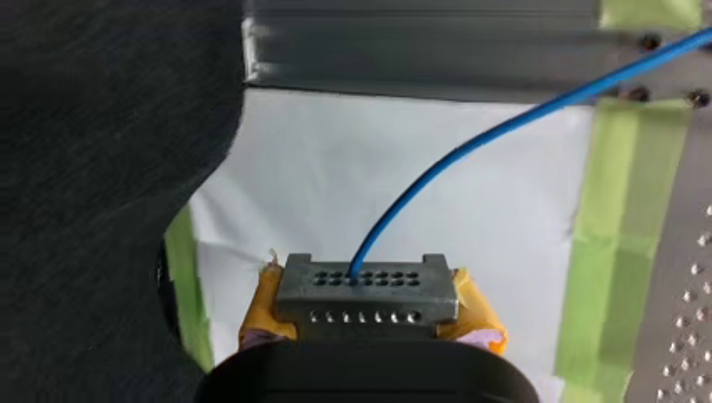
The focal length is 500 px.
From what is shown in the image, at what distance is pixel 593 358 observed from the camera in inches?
14.63

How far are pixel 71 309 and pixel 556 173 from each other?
43.0cm

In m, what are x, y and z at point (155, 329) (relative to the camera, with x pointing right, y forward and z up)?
(-0.242, 0.605, -0.136)

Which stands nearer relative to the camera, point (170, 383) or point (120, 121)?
point (120, 121)

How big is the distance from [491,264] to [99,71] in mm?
311

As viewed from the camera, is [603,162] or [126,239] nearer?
[603,162]

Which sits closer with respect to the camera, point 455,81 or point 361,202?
point 455,81

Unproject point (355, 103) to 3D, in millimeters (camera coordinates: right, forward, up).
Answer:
(-3, 398, 88)

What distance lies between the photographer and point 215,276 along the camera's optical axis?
21.83 inches

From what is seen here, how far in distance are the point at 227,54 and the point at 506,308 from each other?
1.009 ft

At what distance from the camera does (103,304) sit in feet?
1.672

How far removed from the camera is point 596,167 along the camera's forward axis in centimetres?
32.6

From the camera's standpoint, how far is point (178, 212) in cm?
54.6

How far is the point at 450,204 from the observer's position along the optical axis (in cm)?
38.6

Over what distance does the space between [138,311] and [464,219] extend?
1.297 ft

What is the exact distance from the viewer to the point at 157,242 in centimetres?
56.1

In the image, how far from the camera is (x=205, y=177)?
0.494m
